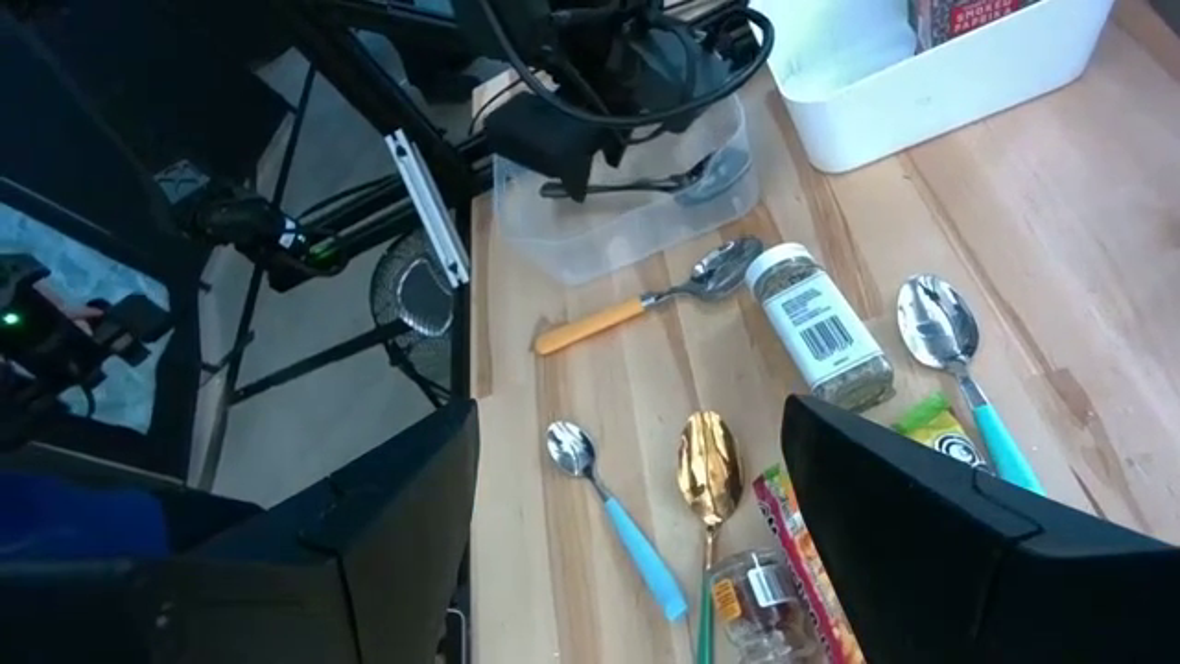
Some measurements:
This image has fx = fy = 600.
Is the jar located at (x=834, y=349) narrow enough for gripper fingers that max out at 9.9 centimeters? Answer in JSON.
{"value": true}
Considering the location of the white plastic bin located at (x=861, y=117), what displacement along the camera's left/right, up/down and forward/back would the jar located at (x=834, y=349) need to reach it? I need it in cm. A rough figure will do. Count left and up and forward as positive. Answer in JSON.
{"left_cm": -4, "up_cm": 15, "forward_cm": 6}
